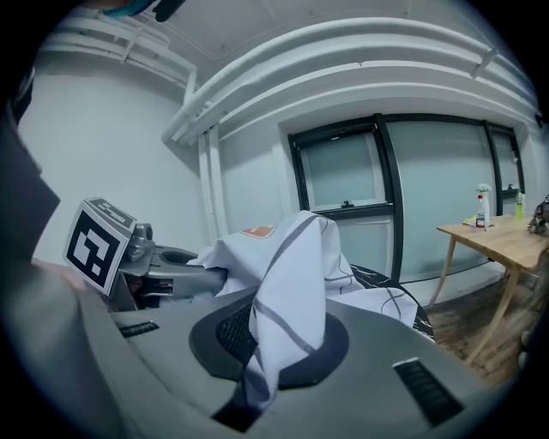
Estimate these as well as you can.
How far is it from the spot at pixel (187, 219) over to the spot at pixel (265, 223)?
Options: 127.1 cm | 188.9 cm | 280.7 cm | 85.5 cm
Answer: 85.5 cm
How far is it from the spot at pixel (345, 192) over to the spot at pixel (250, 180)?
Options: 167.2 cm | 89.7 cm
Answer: 89.7 cm
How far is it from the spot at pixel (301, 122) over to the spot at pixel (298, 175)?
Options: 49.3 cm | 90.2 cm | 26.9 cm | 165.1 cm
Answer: 49.3 cm
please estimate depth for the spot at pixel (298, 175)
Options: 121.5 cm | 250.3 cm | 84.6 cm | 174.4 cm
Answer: 121.5 cm
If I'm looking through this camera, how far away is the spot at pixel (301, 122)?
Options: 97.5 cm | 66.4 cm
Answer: 97.5 cm
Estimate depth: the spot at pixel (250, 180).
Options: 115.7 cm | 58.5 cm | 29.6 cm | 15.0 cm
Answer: 115.7 cm
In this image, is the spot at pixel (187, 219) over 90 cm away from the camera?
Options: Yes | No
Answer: Yes
